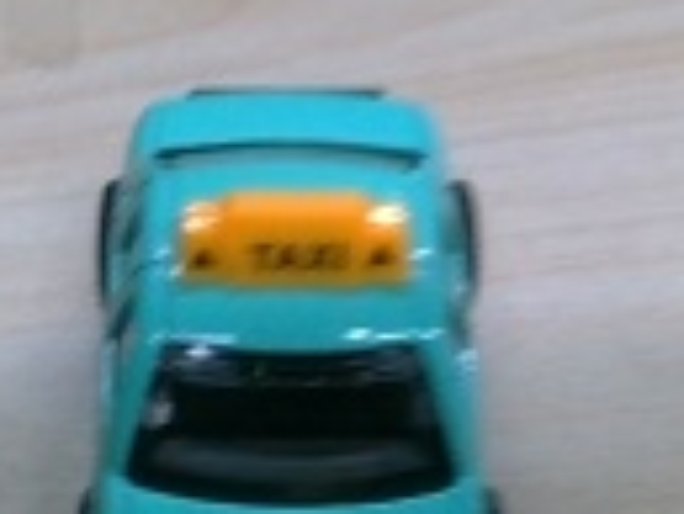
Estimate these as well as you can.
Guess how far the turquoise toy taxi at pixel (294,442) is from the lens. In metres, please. 0.101 m
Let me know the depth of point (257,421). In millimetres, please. 101 mm
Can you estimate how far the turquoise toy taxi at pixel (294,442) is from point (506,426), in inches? 1.5 in
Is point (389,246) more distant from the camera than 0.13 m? no
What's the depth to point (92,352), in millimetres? 132 mm
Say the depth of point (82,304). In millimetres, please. 135 mm
